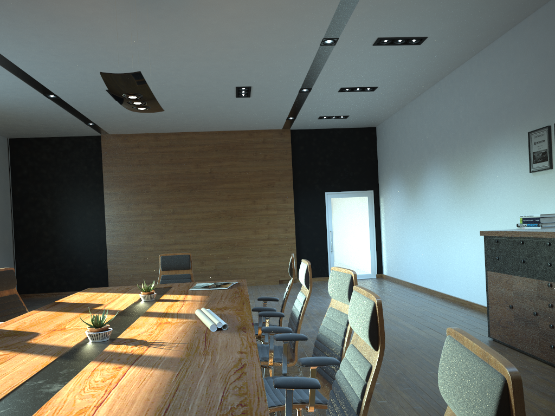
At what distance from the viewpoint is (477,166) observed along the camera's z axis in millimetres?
6984

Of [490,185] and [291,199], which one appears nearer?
[490,185]

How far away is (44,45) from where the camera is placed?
581 centimetres

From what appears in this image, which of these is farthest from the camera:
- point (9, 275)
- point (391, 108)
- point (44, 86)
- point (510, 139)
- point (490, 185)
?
point (391, 108)

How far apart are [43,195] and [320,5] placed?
857 centimetres

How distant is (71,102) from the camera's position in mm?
8348

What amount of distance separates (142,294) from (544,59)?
197 inches

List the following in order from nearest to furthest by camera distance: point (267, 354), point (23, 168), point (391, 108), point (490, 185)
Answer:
point (267, 354) < point (490, 185) < point (391, 108) < point (23, 168)

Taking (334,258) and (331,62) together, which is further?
(334,258)

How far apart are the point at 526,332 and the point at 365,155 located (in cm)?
760

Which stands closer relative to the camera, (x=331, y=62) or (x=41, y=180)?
(x=331, y=62)

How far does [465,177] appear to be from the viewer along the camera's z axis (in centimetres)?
734

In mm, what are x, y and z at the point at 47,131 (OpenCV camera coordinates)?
(-5032, -2168, 10526)

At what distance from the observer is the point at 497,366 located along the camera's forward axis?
0.92 metres

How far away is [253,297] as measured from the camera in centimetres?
954

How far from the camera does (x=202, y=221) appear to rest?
11.3m

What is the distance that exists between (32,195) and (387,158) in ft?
27.1

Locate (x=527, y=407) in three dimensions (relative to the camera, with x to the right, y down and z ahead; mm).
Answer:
(1813, 1283, 3481)

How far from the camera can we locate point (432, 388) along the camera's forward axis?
13.0 ft

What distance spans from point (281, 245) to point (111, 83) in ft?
26.4

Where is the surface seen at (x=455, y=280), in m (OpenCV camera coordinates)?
(2.92, 0.82, 7.87)

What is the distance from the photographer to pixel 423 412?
3.47 meters

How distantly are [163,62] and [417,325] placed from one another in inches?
194
